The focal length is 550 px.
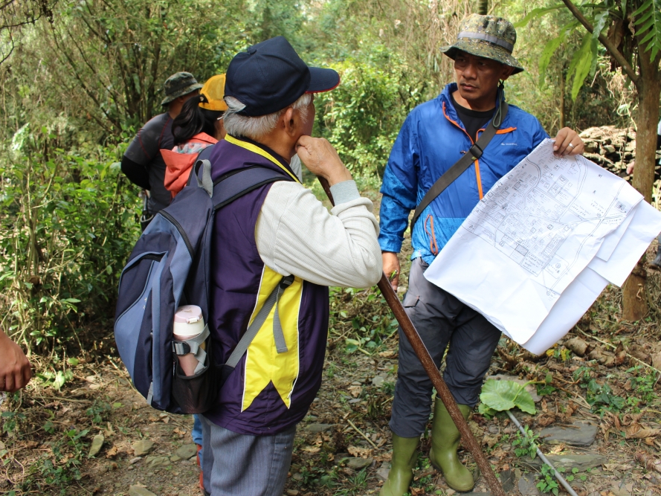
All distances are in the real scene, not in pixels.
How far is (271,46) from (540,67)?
2190 millimetres

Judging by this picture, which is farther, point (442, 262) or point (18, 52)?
point (18, 52)

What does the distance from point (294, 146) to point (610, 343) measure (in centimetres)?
329

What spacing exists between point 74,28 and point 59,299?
158 inches

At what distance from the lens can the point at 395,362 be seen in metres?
4.06

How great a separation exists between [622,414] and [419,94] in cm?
876

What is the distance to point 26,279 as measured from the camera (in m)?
3.67

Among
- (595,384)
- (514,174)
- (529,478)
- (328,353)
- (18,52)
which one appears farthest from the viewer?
(18,52)

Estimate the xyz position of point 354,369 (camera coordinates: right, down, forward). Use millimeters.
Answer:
(175, 892, 4052)

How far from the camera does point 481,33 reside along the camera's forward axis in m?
2.41

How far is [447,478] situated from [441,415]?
308 millimetres

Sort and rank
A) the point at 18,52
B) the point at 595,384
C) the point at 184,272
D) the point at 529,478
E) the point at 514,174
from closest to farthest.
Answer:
the point at 184,272 → the point at 514,174 → the point at 529,478 → the point at 595,384 → the point at 18,52

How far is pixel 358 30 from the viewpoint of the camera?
14950mm

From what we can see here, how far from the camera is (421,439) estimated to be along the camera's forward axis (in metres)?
2.96

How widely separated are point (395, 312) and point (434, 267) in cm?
45

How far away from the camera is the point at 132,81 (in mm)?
6815

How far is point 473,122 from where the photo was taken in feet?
8.08

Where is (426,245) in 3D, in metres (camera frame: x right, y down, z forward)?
(0.44, -0.01, 2.51)

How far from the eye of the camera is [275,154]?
1724 mm

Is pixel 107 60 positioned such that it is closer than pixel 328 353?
No

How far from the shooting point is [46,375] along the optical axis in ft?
12.0

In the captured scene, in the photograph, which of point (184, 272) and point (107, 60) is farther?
point (107, 60)

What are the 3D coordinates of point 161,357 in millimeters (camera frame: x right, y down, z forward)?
(-477, 309, 1575)
